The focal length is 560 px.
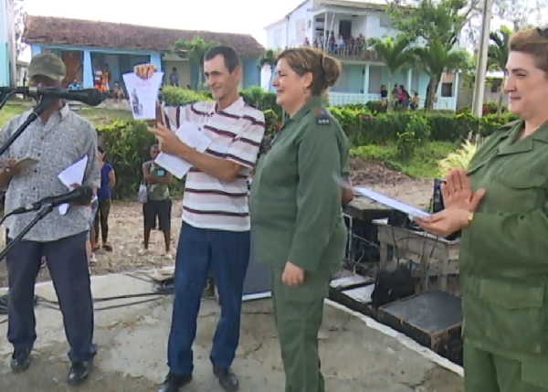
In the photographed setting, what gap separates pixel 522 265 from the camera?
1656 mm

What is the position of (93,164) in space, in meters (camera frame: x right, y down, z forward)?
(-0.96, -0.17, 2.98)

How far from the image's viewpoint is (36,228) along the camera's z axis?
2770 mm

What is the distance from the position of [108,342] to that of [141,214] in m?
5.34

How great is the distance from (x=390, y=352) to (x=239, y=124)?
174cm

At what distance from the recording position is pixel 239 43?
98.3ft

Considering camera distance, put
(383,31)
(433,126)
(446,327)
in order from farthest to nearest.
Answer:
1. (383,31)
2. (433,126)
3. (446,327)

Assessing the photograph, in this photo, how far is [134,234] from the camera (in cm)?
745

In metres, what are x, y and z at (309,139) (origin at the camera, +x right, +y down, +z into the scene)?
(0.14, -0.22, 2.19)

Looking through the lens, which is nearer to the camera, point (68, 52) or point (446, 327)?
point (446, 327)

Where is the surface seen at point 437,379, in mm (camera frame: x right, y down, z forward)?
(910, 1025, 3121)

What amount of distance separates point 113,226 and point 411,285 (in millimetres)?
4785

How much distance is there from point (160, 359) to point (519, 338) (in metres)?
2.21

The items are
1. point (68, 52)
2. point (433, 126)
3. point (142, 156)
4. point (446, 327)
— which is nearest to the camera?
point (446, 327)

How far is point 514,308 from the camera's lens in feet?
5.50

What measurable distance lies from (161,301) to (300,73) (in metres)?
2.50

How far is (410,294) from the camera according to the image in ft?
14.5

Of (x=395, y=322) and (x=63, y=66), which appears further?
(x=395, y=322)

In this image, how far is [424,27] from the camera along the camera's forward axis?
2383 centimetres

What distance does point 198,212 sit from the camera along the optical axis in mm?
2723

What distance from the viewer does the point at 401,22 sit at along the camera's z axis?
2438 centimetres

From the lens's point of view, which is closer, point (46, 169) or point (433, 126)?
point (46, 169)

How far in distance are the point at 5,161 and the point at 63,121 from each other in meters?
0.34
